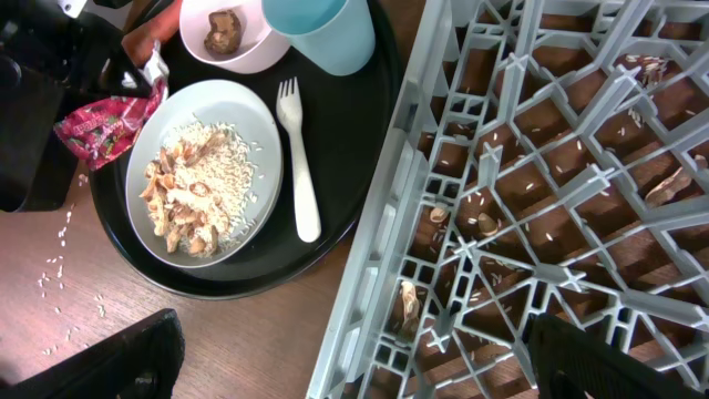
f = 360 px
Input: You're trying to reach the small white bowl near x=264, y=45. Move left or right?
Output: With the gripper as reference, the small white bowl near x=264, y=45 sits to the left.
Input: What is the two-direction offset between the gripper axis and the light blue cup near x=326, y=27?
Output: The sideways and vertical offset from the gripper's axis to the light blue cup near x=326, y=27 is 1.9 centimetres to the left and 7.6 centimetres up.
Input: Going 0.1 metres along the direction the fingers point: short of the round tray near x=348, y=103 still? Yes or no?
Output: Yes.
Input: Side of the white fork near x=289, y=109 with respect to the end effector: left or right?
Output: Horizontally, the white fork near x=289, y=109 is offset from the gripper to the left.
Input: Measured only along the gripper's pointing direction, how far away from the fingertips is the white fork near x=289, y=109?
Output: Along where the gripper points, the separation between its tips and the white fork near x=289, y=109 is 26.7 centimetres.
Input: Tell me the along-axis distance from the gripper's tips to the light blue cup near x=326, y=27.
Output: Counting only the direction the gripper points, the light blue cup near x=326, y=27 is ahead of the jaw tips by 20.8 centimetres.
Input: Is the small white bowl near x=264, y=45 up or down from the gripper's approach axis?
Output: In the gripper's own frame, the vertical direction toward the small white bowl near x=264, y=45 is up.
